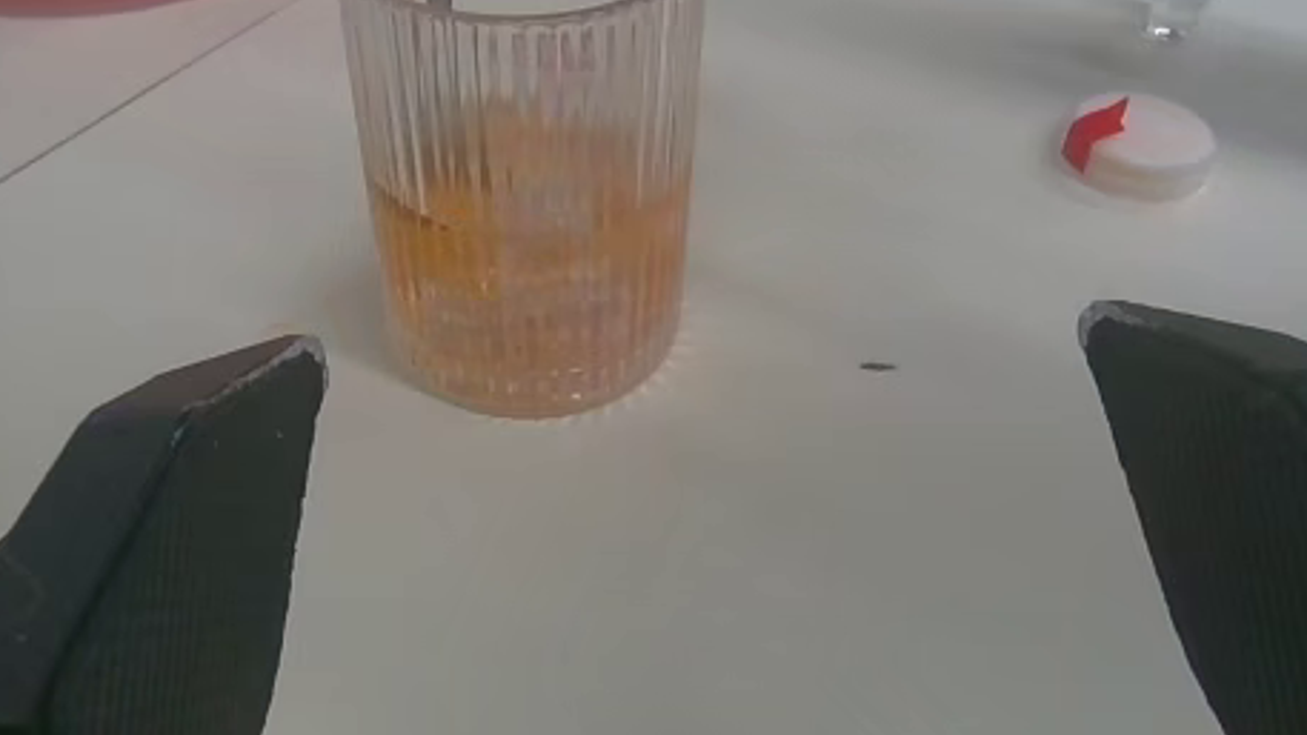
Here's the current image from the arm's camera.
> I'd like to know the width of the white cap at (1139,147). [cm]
3.7 cm
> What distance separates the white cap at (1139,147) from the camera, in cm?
29.7 cm
